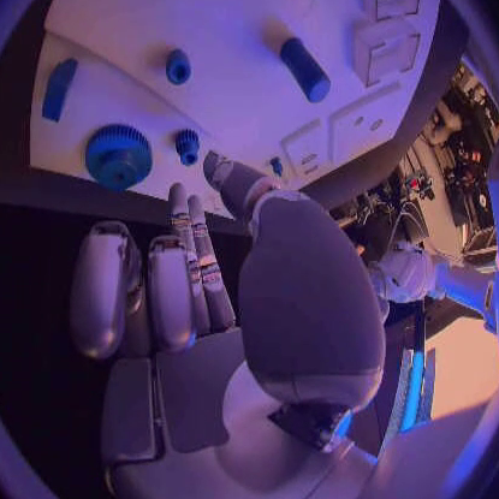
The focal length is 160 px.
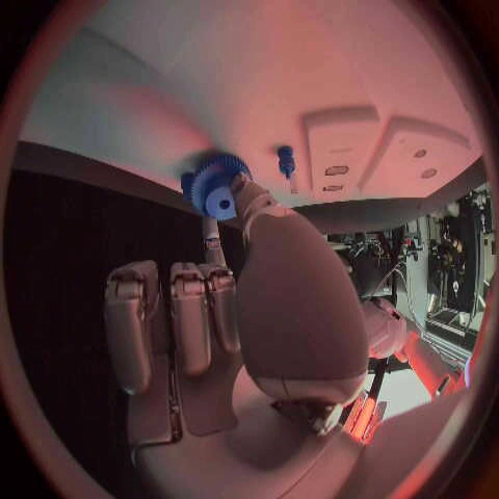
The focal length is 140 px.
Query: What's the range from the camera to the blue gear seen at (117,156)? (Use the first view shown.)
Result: Approximately 9.2 cm.
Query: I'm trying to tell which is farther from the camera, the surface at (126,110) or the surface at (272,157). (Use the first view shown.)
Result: The surface at (272,157).
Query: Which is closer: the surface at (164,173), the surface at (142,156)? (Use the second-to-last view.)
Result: The surface at (142,156).
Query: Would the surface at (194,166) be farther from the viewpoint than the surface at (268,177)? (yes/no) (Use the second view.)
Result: No.
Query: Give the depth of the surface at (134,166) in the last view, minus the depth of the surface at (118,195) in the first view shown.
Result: -5.0 cm.
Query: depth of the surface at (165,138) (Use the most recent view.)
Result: Approximately 8.5 cm.
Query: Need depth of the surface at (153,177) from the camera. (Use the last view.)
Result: Approximately 13.2 cm.
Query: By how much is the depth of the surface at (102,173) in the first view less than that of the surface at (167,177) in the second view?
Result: 4.3 cm.
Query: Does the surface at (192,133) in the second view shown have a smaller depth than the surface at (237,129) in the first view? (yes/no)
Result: Yes.
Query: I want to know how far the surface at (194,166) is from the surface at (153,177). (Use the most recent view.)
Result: Approximately 5.5 cm.
